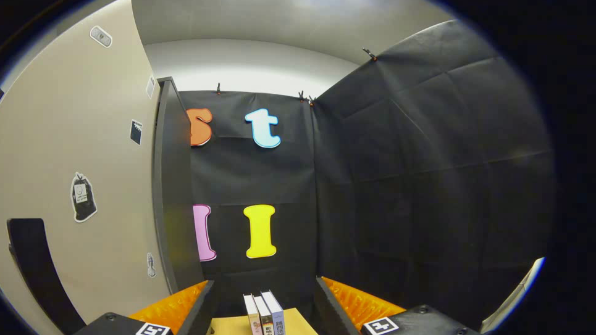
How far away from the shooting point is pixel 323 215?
37.3 centimetres

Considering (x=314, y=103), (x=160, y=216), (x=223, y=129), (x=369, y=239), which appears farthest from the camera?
(x=314, y=103)

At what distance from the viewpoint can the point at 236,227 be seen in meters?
0.311

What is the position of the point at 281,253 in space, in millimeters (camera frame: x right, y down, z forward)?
(-25, 179, 332)

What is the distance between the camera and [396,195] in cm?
24.2

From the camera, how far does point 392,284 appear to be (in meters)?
0.209

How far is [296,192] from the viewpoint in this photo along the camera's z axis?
0.381 meters

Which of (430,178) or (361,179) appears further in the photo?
(361,179)

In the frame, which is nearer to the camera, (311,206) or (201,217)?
(201,217)

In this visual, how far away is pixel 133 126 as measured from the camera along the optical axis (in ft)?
0.280

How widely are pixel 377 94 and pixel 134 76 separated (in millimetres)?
303

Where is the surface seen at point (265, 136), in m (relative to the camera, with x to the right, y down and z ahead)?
(-0.063, -0.070, 0.383)

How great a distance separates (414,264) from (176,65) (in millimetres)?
678

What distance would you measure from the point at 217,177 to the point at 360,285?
0.326m

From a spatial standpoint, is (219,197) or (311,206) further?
(311,206)

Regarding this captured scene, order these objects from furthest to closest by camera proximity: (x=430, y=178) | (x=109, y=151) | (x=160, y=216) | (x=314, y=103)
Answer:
(x=314, y=103), (x=430, y=178), (x=160, y=216), (x=109, y=151)

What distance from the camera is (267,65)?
0.506 metres

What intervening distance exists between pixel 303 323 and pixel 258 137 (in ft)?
1.226

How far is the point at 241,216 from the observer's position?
1.051ft

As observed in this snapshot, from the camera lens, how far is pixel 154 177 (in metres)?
0.110

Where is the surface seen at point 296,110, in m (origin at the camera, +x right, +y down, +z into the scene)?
(0.001, -0.151, 0.446)

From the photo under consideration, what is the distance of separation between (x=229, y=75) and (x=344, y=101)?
0.295 m

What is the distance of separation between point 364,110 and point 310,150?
16.2 centimetres
